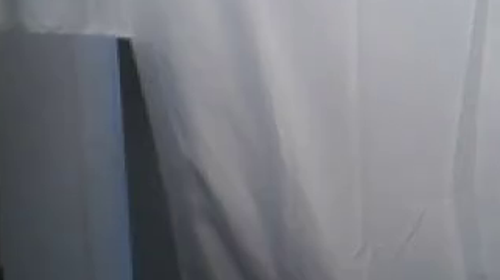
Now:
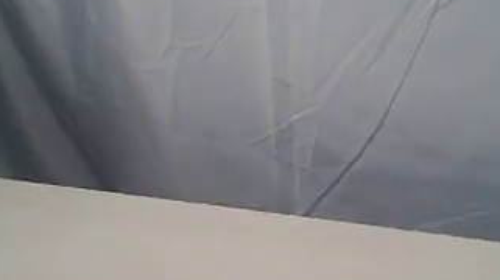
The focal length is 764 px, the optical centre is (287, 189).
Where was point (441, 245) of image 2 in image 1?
out of view
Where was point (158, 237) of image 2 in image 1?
out of view
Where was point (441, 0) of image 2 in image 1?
out of view
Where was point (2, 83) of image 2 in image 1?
out of view
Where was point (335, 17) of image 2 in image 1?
out of view
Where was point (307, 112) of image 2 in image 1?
out of view
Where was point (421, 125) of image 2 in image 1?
out of view
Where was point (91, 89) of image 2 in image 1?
out of view
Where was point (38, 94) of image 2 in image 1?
out of view
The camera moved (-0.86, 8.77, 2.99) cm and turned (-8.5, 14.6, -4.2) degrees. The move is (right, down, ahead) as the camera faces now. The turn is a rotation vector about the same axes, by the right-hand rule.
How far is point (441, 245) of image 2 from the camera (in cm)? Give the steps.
Same point in image 1: out of view, so can't triangulate
Estimated depth ≈ 73.4 cm
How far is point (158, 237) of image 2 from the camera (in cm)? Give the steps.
Same point in image 1: out of view, so can't triangulate
Estimated depth ≈ 64.3 cm
